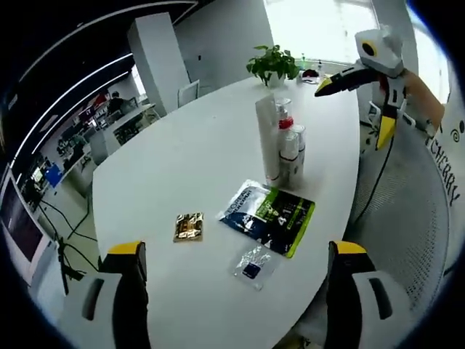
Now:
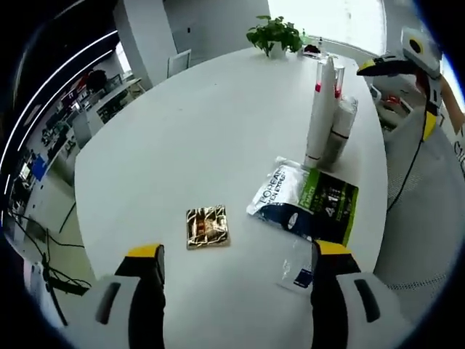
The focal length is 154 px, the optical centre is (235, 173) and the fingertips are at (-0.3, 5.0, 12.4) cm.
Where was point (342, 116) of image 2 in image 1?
[287, 143]
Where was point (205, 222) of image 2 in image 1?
[188, 223]
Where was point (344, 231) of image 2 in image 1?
[294, 237]
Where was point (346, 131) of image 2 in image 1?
[291, 155]
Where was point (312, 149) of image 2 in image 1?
[266, 171]
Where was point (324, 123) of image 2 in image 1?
[269, 151]
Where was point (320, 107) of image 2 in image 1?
[262, 138]
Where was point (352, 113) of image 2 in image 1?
[294, 138]
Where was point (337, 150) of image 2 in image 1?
[289, 171]
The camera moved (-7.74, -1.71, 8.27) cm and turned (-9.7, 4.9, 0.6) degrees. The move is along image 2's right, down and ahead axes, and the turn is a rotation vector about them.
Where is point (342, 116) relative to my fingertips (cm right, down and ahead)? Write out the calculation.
Same point in image 1: (287, 143)
Lens distortion: too large to triangulate
Depth by eye ≈ 15.2 cm
Right of the camera ≈ 13.7 cm
Down from the camera ≈ -7.3 cm
Offset = (right, down, depth) − fingertips = (13.7, -7.3, 15.2) − (-0.3, 5.0, 12.4) = (14.0, -12.3, 2.8) cm
Would the fingertips close on that exact spot? no
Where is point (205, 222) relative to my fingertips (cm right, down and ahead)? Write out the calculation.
Same point in image 1: (188, 223)
Lens distortion: too large to triangulate
Depth by eye ≈ 21.4 cm
Right of the camera ≈ -4.4 cm
Down from the camera ≈ 7.1 cm
Offset = (right, down, depth) − fingertips = (-4.4, 7.1, 21.4) − (-0.3, 5.0, 12.4) = (-4.1, 2.1, 9.0) cm
Would the fingertips close on that exact spot? no
